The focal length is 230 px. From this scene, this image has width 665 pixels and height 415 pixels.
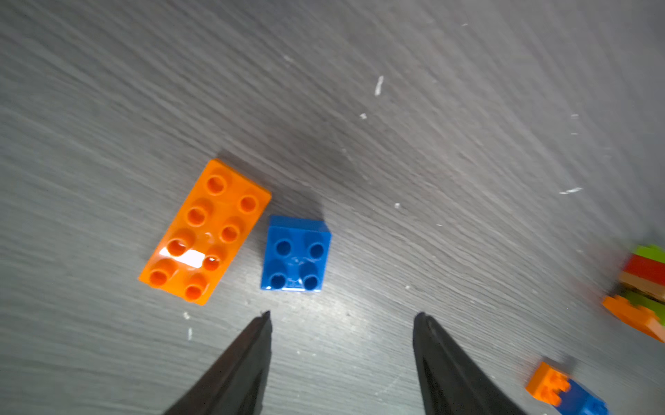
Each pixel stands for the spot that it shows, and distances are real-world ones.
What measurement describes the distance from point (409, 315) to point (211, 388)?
0.140m

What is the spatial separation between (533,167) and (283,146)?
17.9 centimetres

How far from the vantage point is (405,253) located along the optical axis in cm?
15.5

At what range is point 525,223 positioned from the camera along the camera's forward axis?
7.10 inches

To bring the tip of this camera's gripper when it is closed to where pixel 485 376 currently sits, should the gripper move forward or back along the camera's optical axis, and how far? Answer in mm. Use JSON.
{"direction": "back", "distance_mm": 32}

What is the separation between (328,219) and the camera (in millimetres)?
136

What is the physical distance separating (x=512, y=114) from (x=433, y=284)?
0.397ft

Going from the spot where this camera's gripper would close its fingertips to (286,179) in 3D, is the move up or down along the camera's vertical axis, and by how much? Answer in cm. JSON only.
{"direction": "up", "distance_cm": 6.1}

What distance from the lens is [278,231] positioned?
111mm

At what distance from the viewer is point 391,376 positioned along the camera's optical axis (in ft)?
0.572

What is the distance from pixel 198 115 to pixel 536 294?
0.279m

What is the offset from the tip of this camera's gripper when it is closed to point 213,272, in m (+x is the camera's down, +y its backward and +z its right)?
(-0.018, -0.016, -0.060)

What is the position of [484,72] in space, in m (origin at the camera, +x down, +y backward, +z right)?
(-0.074, -0.144, 0.090)

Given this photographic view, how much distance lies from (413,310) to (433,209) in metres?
0.070

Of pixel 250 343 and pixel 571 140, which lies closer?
pixel 250 343

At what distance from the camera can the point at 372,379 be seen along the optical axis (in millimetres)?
170

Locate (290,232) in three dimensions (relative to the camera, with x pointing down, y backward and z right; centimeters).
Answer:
(1.4, -11.2, -2.3)

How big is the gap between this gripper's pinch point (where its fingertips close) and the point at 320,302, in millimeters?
52

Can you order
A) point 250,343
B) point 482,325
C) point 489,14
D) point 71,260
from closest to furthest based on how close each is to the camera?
point 250,343
point 71,260
point 489,14
point 482,325

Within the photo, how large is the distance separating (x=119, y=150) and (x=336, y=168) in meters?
0.100

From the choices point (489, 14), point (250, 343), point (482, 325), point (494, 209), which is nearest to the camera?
point (250, 343)

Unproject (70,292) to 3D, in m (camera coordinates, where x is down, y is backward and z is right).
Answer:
(0.040, -0.109, -0.126)

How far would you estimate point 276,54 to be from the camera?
112 mm

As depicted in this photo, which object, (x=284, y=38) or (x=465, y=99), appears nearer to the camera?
(x=284, y=38)

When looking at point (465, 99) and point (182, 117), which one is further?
point (465, 99)

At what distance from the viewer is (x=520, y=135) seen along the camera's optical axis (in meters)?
0.161

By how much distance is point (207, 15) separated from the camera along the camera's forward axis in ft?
0.333
